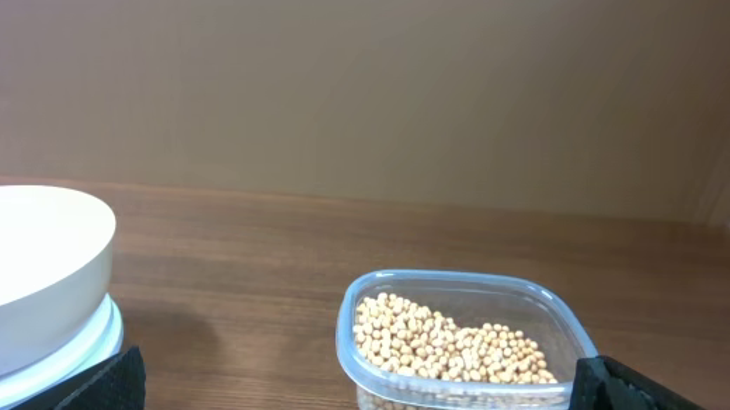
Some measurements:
Question: What is the projected distance from the fingertips to the white bowl @ <16, 239> along the approach direction? Reply in plain English.
Answer: Only counting the approach direction, the white bowl @ <16, 239> is forward of the fingertip plane by 23.4 centimetres.

Question: Is the tool tip left of the white bowl @ <16, 239>?
Answer: No

